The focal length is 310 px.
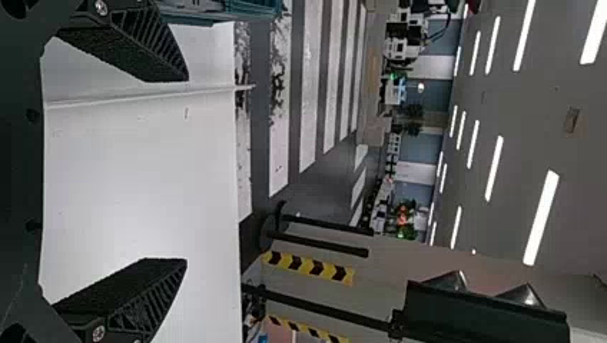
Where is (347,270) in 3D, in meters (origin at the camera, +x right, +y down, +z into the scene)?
(0.348, 0.809, 2.482)

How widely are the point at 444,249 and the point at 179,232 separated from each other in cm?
292.4

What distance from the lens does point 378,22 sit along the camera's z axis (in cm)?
673.9

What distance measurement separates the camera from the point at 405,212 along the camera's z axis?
417.97 inches

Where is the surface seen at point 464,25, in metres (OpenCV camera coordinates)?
(6.375, -5.769, 12.201)

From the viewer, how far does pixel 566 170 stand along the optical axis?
322.9 cm

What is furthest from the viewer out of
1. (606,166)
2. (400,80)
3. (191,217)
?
(400,80)

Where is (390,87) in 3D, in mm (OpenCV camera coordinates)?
(2432, -2321, 8725)

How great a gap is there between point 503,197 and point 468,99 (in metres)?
5.233

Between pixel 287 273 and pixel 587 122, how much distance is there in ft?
10.566

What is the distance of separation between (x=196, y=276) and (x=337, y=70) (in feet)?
13.403

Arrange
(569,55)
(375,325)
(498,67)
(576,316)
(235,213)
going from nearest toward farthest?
(235,213) < (375,325) < (576,316) < (569,55) < (498,67)

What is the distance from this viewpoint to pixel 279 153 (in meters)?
2.780

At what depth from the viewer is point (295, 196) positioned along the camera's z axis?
334.3 centimetres

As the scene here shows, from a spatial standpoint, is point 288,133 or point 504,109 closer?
point 288,133

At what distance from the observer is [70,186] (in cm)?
32.2

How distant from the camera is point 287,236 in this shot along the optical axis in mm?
2565

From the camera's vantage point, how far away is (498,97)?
6.179m

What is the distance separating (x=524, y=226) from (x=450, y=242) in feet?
16.348

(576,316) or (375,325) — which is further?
(576,316)

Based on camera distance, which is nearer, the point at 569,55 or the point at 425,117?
the point at 569,55

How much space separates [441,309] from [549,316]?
465mm

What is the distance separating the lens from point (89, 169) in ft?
1.109
